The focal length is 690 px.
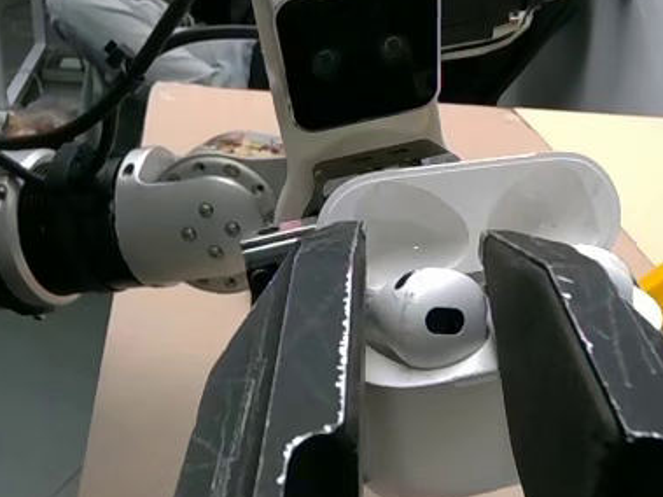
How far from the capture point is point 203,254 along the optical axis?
0.267 m

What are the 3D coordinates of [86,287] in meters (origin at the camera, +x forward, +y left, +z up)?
(0.289, 0.099, -0.016)

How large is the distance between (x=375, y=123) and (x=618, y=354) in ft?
0.414

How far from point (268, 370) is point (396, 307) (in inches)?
1.57

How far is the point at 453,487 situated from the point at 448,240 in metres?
0.040

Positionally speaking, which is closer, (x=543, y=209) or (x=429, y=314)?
(x=429, y=314)

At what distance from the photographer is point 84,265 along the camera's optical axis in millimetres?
279

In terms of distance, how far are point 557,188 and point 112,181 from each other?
189 mm

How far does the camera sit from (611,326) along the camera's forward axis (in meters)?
0.067

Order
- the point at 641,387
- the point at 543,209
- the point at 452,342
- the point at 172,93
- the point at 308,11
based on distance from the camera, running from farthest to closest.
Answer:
the point at 172,93 > the point at 308,11 > the point at 543,209 > the point at 452,342 > the point at 641,387

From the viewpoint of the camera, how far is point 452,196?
0.393 ft

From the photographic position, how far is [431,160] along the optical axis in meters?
0.187

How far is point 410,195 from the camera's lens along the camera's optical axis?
0.388 ft

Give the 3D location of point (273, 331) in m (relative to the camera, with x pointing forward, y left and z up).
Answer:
(0.069, 0.006, -0.008)

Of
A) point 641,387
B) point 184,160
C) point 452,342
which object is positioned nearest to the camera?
point 641,387

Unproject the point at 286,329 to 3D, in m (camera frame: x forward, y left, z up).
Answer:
(0.068, 0.004, -0.008)

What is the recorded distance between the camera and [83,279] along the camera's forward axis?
0.929 feet

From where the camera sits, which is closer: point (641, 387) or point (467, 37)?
point (641, 387)

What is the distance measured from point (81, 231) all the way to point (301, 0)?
0.155 m

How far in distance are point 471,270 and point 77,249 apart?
0.650 ft

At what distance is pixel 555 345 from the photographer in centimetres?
6.9

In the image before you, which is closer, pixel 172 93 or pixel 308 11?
pixel 308 11

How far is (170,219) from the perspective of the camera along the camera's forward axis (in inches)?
10.29
